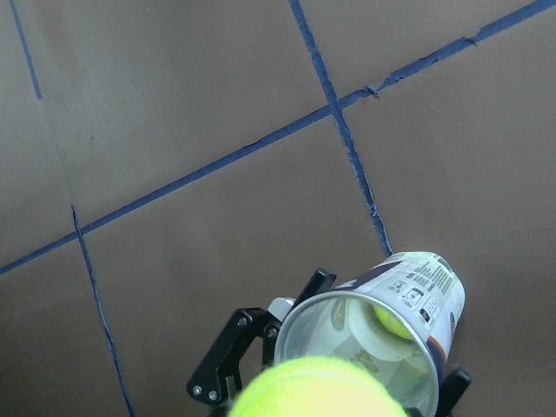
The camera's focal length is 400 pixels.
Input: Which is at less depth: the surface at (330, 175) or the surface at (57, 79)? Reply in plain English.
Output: The surface at (330, 175) is closer.
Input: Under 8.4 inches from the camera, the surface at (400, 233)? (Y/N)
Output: N
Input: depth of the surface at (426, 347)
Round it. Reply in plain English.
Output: Around 8 inches.
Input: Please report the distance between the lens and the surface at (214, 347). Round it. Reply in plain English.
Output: 9 inches.
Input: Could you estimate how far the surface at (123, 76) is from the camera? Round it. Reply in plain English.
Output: Close to 20 inches.
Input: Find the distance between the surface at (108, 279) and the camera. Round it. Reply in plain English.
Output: Roughly 22 inches.
